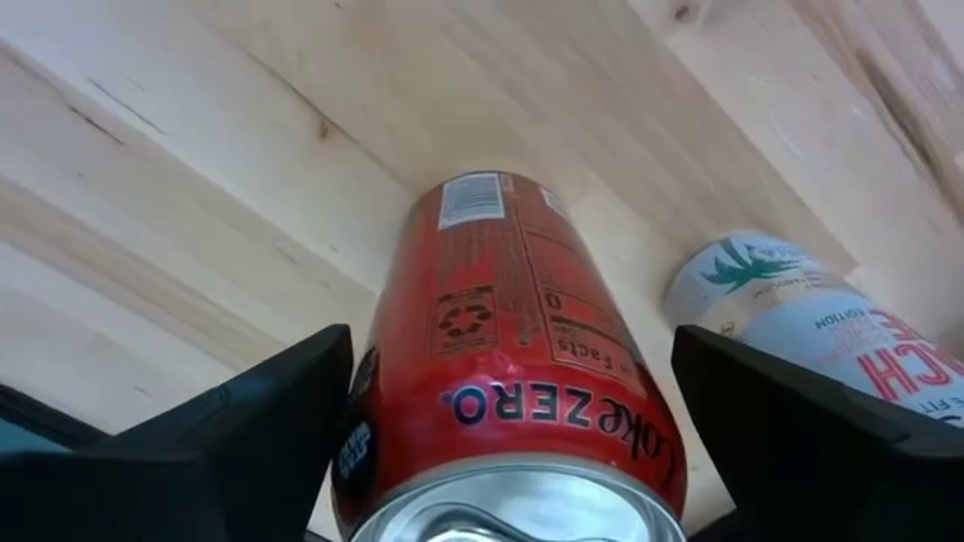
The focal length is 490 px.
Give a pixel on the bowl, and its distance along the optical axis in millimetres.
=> No bowl in view, so I can't say.
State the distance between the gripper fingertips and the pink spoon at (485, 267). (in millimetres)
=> I don't see a pink spoon.
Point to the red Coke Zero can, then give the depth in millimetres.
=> (512, 375), 76 mm
